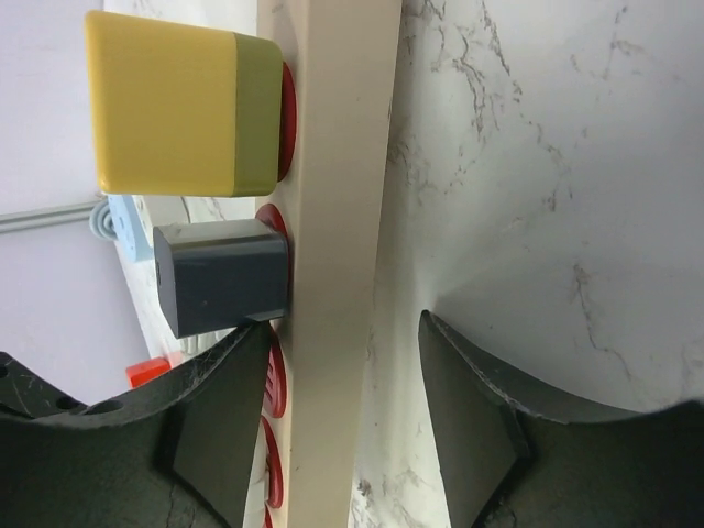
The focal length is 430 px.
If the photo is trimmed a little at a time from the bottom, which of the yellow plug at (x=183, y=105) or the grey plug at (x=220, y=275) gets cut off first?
The grey plug.
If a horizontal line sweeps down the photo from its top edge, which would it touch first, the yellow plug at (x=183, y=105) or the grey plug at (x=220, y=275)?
The yellow plug.
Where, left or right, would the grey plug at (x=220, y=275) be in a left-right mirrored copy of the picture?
Right.
